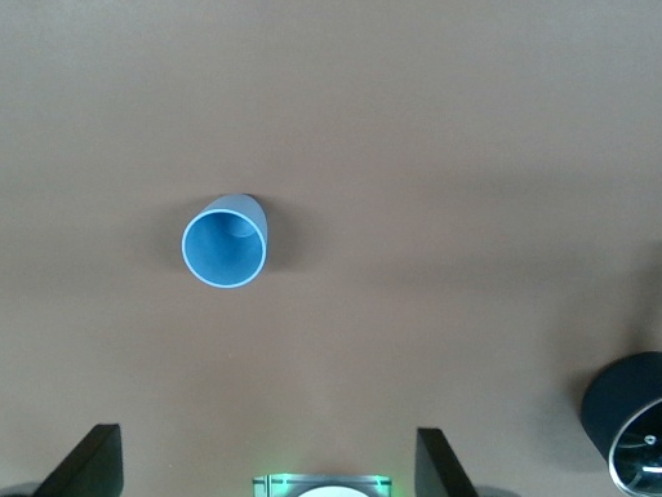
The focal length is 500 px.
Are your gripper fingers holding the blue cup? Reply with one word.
No

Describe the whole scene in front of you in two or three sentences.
A blue cup with an open top stands on a plain, greyish-beige surface, left of centre. At the lower right, a dark cylindrical container with a shiny rim is partly cut off by the edge of the view. Along the bottom are two dark gripper fingers, with a glowing green-edged piece with a white rounded part between them.

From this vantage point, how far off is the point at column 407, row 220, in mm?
Around 565 millimetres.

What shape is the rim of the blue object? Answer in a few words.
Round, like a circle

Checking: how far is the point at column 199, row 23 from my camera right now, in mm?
Approximately 486 millimetres.

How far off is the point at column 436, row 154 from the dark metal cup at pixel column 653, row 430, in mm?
That's roughly 428 millimetres.

